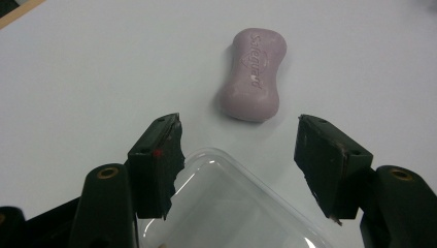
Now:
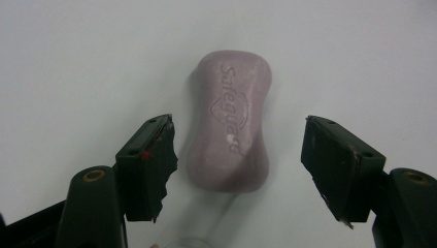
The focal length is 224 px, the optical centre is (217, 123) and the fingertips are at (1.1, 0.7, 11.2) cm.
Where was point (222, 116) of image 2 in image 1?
[248, 64]
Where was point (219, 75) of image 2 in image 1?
[249, 40]
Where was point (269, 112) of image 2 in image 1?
[283, 77]
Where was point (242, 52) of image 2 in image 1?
[266, 29]
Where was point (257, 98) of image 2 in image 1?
[274, 57]
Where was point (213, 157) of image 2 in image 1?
[240, 87]
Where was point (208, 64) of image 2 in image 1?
[242, 34]
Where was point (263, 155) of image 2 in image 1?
[275, 93]
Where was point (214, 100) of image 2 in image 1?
[244, 55]
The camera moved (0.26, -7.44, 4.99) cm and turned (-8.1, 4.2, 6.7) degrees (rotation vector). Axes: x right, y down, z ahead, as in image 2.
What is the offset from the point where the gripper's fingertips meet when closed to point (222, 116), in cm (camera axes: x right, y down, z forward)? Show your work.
Match in image 1: (248, 64)
Lens distortion: small
Without the rotation = (248, 64) rotated by (8.1, -4.2, -6.7) degrees = (223, 27)
Disparity in y = 27 − 116 = -89 px
Pixels from centre = 27 − 123 = -96 px
Depth = (focal length × move down − pixels from centre × move ahead) ÷ disparity = (224 × (-7.44) − (-96) × 4.99) ÷ (-89) = (-1666.56 − (-479.04)) ÷ (-89) = -1187.52 ÷ (-89) = 13.3 cm
Right of the camera = (x − centre x) × depth ÷ focal length = (222 − 217) × 13.3 ÷ 224 = 0.3 cm
Down from the camera = (y − centre y) × depth ÷ focal length = (116 − 123) × 13.3 ÷ 224 = -0.4 cm
From the fingertips = (right, down, depth) − fingertips = (0.3, -0.4, 13.3) − (1.1, 0.7, 11.2) = (-0.8, -1.1, 2.1) cm
If I closed now, would that point be between the fingertips? no
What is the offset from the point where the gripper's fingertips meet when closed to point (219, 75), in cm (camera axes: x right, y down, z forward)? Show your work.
Match in image 1: (249, 40)
Lens distortion: small
Without the rotation = (249, 40) rotated by (8.1, -4.2, -6.7) degrees = (222, 0)
Disparity in y = 0 − 75 = -75 px
Pixels from centre = 0 − 123 = -123 px
Depth = (focal length × move down − pixels from centre × move ahead) ÷ disparity = (224 × (-7.44) − (-123) × 4.99) ÷ (-75) = (-1666.56 − (-613.77)) ÷ (-75) = -1052.79 ÷ (-75) = 14.0 cm
Right of the camera = (x − centre x) × depth ÷ focal length = (219 − 217) × 14.0 ÷ 224 = 0.1 cm
Down from the camera = (y − centre y) × depth ÷ focal length = (75 − 123) × 14.0 ÷ 224 = -3.0 cm
From the fingertips = (right, down, depth) − fingertips = (0.1, -3.0, 14.0) − (1.1, 0.7, 11.2) = (-1.0, -3.7, 2.8) cm
If I closed now, would that point be between the fingertips? no
